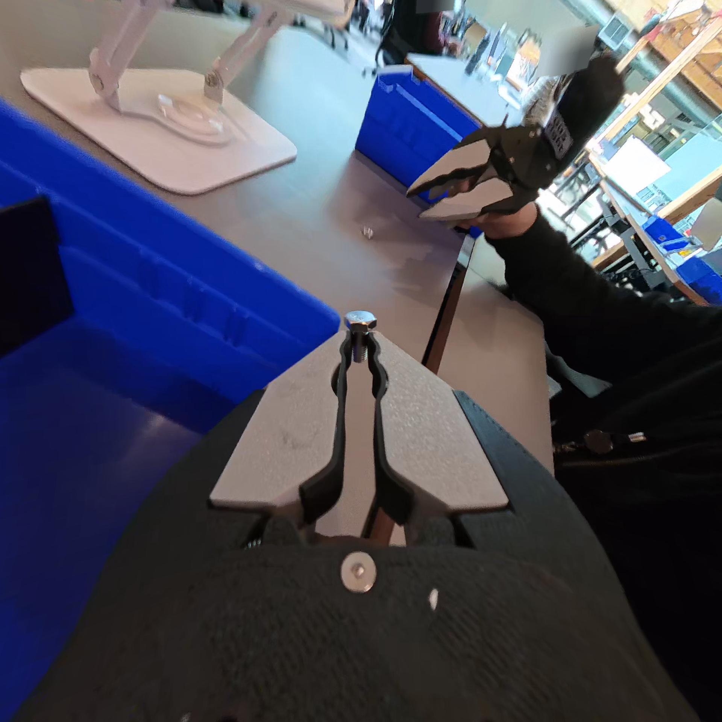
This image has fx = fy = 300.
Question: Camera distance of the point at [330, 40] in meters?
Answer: Its depth is about 3.66 metres.

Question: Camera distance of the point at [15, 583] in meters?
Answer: Its depth is about 0.12 metres.

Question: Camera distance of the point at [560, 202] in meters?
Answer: Its depth is about 4.72 metres.

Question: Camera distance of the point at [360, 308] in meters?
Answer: Its depth is about 0.31 metres.

